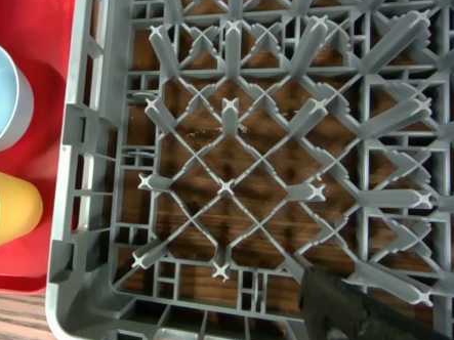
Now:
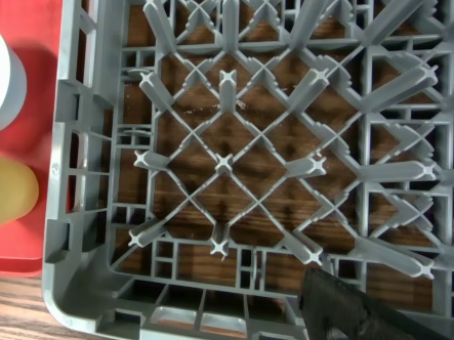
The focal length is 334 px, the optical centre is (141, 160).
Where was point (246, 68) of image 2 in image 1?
[248, 93]
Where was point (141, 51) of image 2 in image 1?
[146, 75]
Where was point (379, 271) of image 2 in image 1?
[379, 296]
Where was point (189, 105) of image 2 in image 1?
[192, 128]
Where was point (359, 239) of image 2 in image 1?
[359, 263]
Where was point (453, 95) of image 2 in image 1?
[448, 124]
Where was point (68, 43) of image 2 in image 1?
[76, 69]
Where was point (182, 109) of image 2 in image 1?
[185, 131]
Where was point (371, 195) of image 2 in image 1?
[371, 219]
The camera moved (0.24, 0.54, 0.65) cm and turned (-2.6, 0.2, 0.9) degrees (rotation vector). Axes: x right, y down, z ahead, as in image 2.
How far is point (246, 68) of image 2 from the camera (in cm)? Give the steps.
Match in image 1: (248, 93)
Lens distortion: small
With the camera's turn undone = (248, 93) rotated by (2.6, -0.2, -0.9) degrees = (247, 75)
Shift in y = 75 - 68 = 7 px, too small to triangulate
Estimated depth ≈ 28.9 cm
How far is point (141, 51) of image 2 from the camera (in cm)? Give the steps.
Match in image 1: (146, 75)
Lens distortion: small
With the camera's turn undone = (146, 75) rotated by (2.6, -0.2, -0.9) degrees = (143, 59)
Shift in y = 59 - 51 = 8 px, too small to triangulate
Estimated depth ≈ 31.1 cm
